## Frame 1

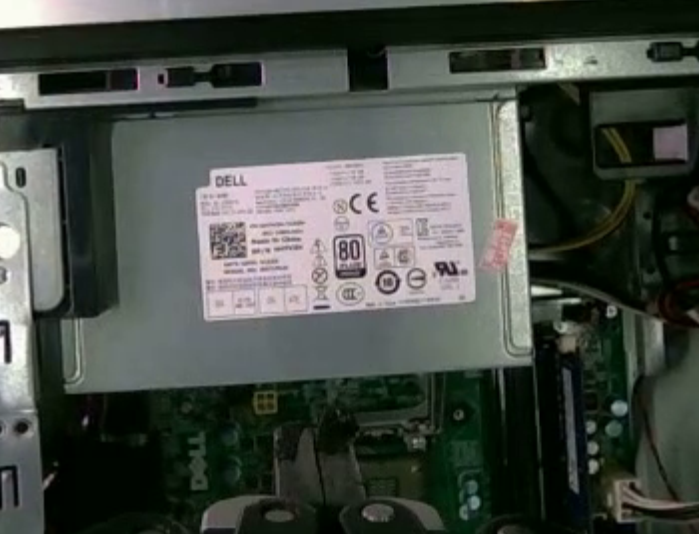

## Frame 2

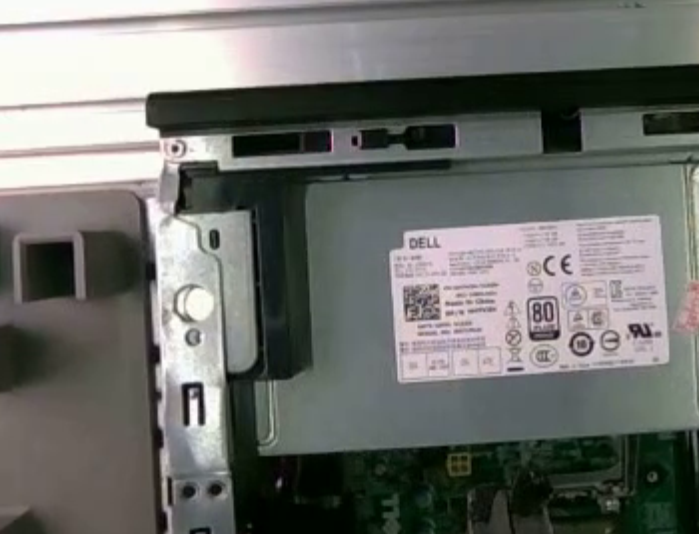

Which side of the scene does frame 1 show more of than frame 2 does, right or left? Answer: right
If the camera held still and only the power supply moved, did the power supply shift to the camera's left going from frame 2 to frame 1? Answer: yes
